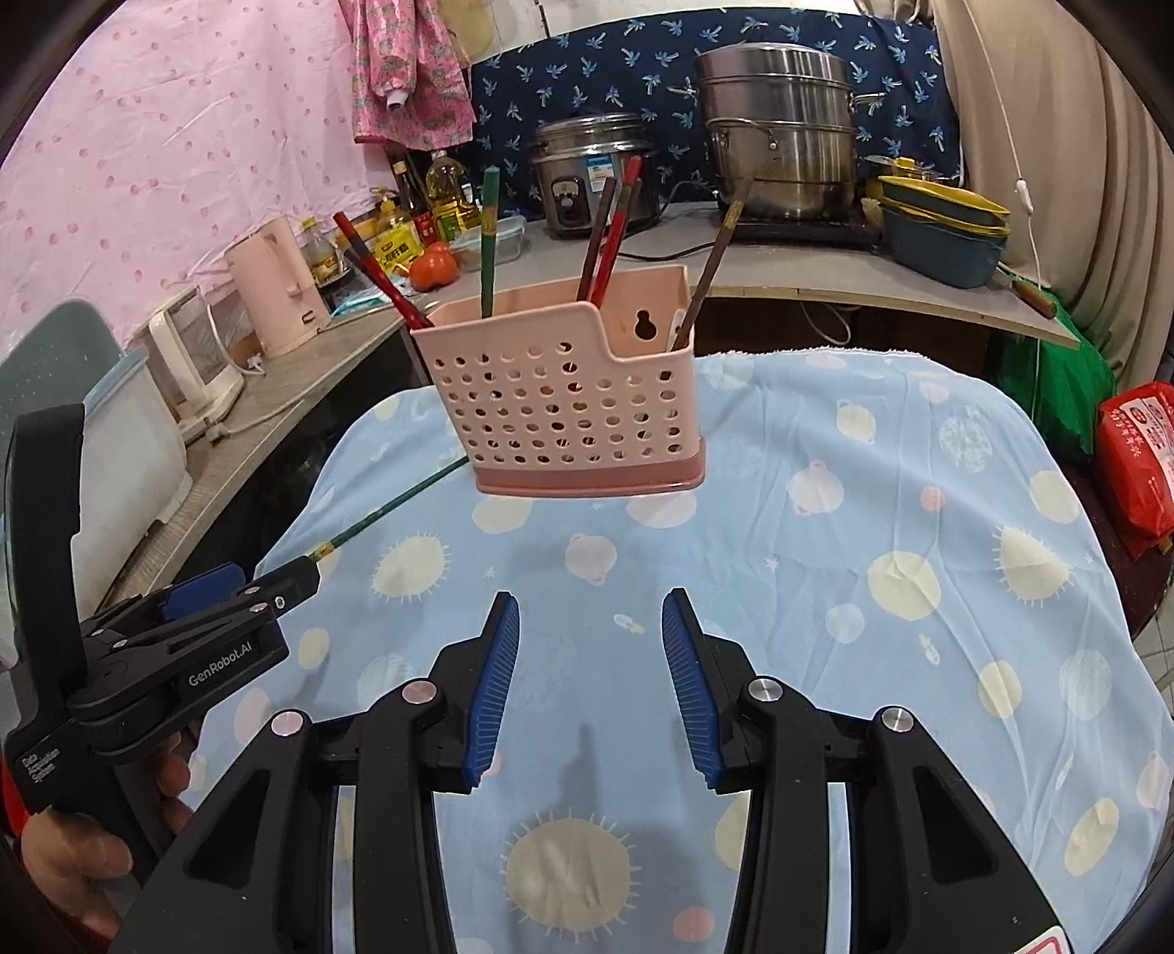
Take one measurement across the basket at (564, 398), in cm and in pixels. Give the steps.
Real size ≈ 15.8 cm
Edges: (547, 283), (568, 497)
Size in the image = √((568 - 547)² + (497 - 283)²) = 215 px
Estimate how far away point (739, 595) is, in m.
0.25
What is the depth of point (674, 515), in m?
0.30
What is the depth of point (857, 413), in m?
0.31
